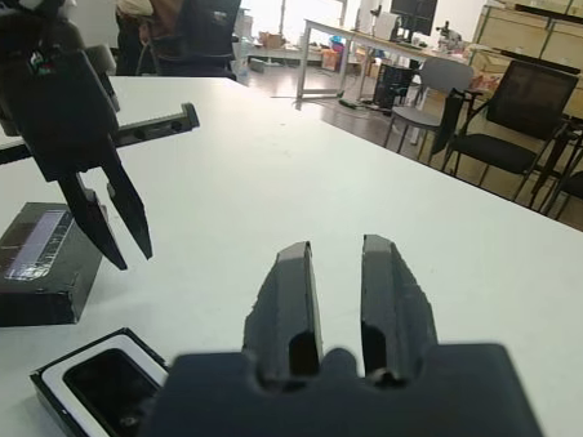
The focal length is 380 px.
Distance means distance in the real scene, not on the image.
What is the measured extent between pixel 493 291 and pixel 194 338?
273 millimetres

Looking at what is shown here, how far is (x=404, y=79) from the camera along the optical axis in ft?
12.47

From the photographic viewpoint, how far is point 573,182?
1.90 m

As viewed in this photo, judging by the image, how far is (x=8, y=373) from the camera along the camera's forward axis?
21.8cm

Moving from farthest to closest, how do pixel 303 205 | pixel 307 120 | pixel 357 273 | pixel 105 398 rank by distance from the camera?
pixel 307 120 → pixel 303 205 → pixel 357 273 → pixel 105 398

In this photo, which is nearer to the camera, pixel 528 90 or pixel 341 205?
pixel 341 205

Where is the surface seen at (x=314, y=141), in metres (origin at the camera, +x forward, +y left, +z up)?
(0.667, -0.039, 0.130)

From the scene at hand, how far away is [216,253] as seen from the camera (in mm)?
339

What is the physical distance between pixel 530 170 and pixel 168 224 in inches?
85.80

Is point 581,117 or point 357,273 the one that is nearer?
point 357,273

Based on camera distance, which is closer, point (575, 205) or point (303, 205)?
point (303, 205)

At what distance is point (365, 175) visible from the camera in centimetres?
56.3

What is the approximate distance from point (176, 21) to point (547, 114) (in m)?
2.14

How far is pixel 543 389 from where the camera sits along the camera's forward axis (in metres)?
0.24

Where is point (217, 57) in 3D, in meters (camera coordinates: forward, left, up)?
(2.480, 0.424, 0.944)

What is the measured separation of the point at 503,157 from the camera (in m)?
2.04

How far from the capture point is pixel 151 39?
7.347 ft

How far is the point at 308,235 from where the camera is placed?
392mm

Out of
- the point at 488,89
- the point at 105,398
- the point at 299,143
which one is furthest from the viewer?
the point at 488,89

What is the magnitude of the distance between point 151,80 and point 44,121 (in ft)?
2.16

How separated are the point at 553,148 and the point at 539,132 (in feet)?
0.58

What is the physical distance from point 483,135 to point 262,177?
2.19 meters

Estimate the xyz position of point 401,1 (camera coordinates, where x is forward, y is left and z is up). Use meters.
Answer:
(3.572, -0.999, 1.940)
